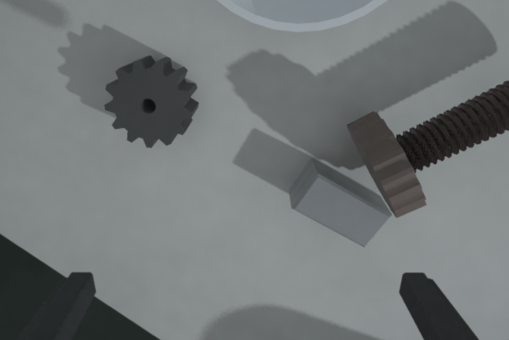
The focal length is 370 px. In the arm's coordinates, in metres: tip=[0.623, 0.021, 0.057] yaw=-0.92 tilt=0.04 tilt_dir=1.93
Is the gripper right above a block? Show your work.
Block: at (338, 203)
Where the gripper would land: (253, 160)
Gap right in the image ≈ 0.042 m
Gap up in the image ≈ -0.012 m
Image right, in the arm's axes = (cos(yaw), sin(yaw)) = (cos(-0.92), sin(-0.92)) = (0.606, -0.796)
Image up, in the arm's axes = (-sin(yaw), cos(yaw)) = (0.796, 0.606)
Move = gap right · image right + gap up · image up = 0.042 · (0.606, -0.796) + (-0.012) · (0.796, 0.606) = (0.016, -0.041) m
Goal = tip + move = (0.623, 0.021) + (0.016, -0.041) = (0.639, -0.020) m
Length of the move = √(0.016² + (-0.041)²) = 0.044 m
Lined up (within 0.02 m)? 0.044 ≥ 0.02, so no
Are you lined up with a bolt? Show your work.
Bolt: at (454, 131)
Where the gripper would land: (253, 160)
Gap right in the image ≈ 0.086 m
Gap up in the image ≈ 0.027 m
Image right, in the arm's axes = (cos(yaw), sin(yaw)) = (cos(-0.92), sin(-0.92)) = (0.606, -0.796)
Image up, in the arm's axes = (-sin(yaw), cos(yaw)) = (0.796, 0.606)
Move = gap right · image right + gap up · image up = 0.086 · (0.606, -0.796) + 0.027 · (0.796, 0.606) = (0.074, -0.052) m
Goal = tip + move = (0.623, 0.021) + (0.074, -0.052) = (0.697, -0.031) m
Length of the move = √(0.074² + (-0.052)²) = 0.090 m
Lined up (within 0.02 m)? 0.090 ≥ 0.02, so no
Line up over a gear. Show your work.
Gear: at (157, 90)
Where the gripper would land: (253, 160)
Gap right in the image ≈ -0.043 m
Gap up in the image ≈ 0.042 m
Image right, in the arm's axes = (cos(yaw), sin(yaw)) = (cos(-0.92), sin(-0.92)) = (0.606, -0.796)
Image up, in the arm's axes = (-sin(yaw), cos(yaw)) = (0.796, 0.606)
Move = gap right · image right + gap up · image up = -0.043 · (0.606, -0.796) + 0.042 · (0.796, 0.606) = (0.007, 0.060) m
Goal = tip + move = (0.623, 0.021) + (0.007, 0.060) = (0.630, 0.081) m
Length of the move = √(0.007² + 0.060²) = 0.060 m
Already lined up (within 0.02 m)? 0.060 ≥ 0.02, so no
